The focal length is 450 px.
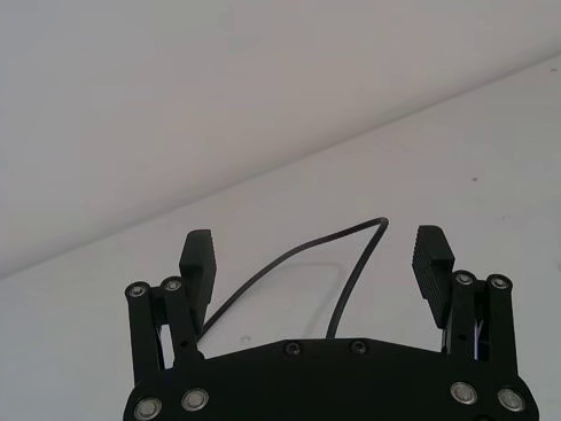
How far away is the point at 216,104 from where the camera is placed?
440 mm

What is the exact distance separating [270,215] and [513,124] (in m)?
0.273

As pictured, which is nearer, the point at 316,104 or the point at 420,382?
the point at 420,382

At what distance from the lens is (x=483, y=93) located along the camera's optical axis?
523mm

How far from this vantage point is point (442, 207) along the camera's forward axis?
0.392 m

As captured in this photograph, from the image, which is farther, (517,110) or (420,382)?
(517,110)

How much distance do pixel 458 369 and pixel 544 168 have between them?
1.205ft

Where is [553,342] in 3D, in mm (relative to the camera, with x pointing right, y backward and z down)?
(174, -277, 84)

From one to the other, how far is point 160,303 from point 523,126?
0.443 m

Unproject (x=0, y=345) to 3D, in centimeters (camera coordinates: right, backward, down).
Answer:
(-23.9, -39.1, 11.6)

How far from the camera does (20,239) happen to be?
0.447 metres

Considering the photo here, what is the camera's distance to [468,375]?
0.105 meters

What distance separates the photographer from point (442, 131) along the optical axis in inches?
19.09

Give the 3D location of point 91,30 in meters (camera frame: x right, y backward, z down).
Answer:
(-0.153, -0.372, -0.146)

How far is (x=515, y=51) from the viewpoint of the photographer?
531 millimetres

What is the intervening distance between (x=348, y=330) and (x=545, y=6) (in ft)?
1.501

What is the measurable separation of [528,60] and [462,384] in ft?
1.834

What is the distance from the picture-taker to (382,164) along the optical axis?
46.1 cm

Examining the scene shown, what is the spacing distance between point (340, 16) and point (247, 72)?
0.352ft

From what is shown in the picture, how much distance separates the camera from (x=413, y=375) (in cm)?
10.5

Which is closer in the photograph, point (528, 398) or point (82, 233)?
point (528, 398)
